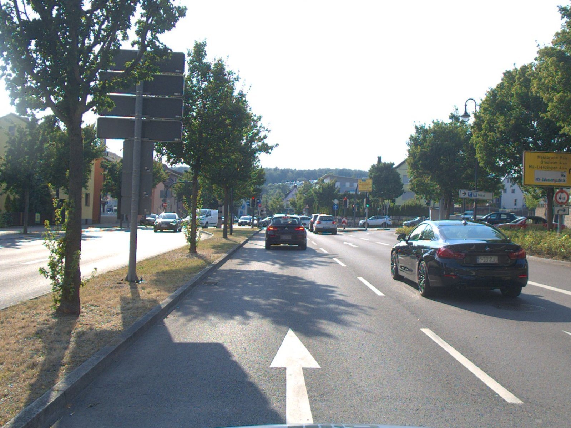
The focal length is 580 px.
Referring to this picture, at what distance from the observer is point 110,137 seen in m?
11.4

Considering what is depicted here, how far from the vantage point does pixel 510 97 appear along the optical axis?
26.3m

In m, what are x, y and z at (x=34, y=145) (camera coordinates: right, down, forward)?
(-15.20, -3.94, 35.38)

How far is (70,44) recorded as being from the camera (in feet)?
25.4

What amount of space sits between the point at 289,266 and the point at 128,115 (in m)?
6.83

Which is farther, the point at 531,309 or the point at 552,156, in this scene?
the point at 552,156

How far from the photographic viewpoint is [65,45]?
299 inches

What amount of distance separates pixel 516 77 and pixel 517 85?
127cm

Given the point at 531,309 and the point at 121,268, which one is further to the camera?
the point at 121,268

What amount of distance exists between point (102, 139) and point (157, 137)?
3.45 ft

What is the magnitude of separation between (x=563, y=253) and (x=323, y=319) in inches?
526

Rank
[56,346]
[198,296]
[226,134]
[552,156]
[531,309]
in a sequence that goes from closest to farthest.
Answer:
[56,346]
[531,309]
[198,296]
[226,134]
[552,156]

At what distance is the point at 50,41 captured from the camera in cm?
713

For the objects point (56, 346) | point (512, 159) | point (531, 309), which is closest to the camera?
point (56, 346)

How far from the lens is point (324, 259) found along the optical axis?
62.7ft

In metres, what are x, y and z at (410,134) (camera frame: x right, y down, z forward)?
(8.42, -5.10, 38.42)

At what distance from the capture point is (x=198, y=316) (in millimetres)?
8396

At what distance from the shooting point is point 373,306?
30.7 feet

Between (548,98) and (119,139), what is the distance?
12966mm

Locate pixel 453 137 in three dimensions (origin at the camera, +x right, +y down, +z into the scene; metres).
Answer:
(10.59, -4.61, 36.03)

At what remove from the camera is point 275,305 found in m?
9.61

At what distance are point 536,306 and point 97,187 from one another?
60786 mm

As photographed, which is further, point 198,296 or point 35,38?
point 198,296
